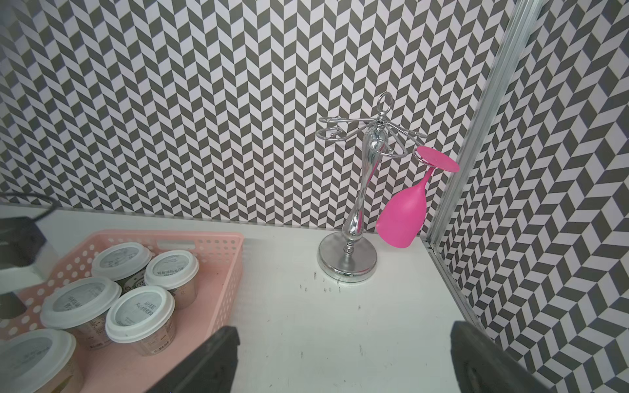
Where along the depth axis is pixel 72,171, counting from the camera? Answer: The depth is 0.526 metres.
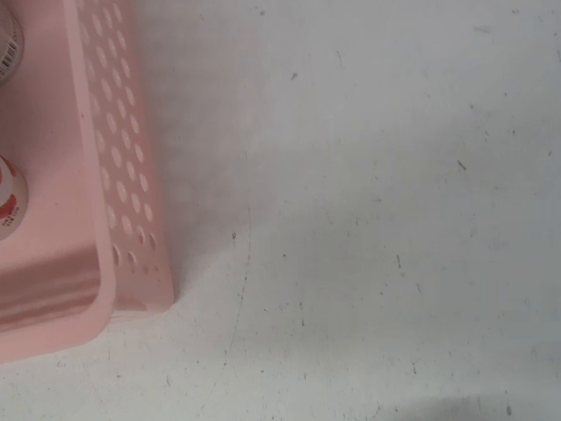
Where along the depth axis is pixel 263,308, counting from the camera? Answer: The depth is 0.216 metres.
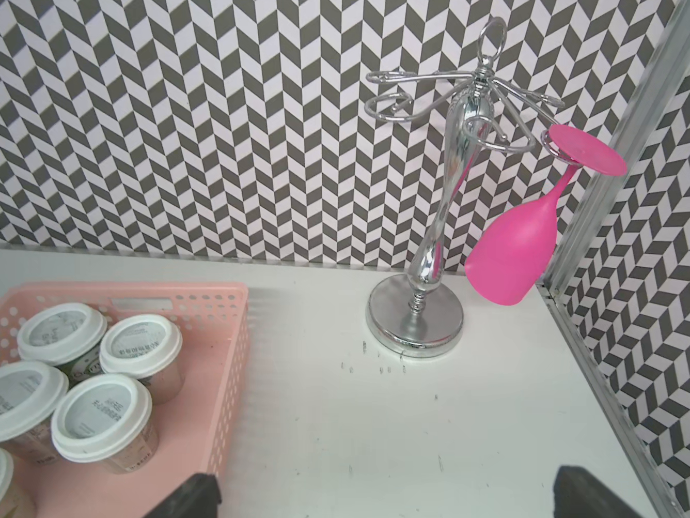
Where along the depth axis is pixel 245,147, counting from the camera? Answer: The depth is 0.504 metres.
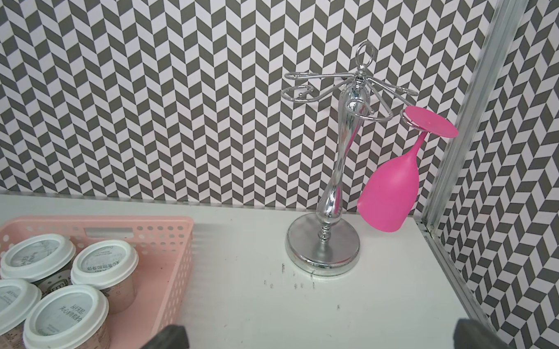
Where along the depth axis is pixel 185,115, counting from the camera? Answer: The depth is 0.550 metres.
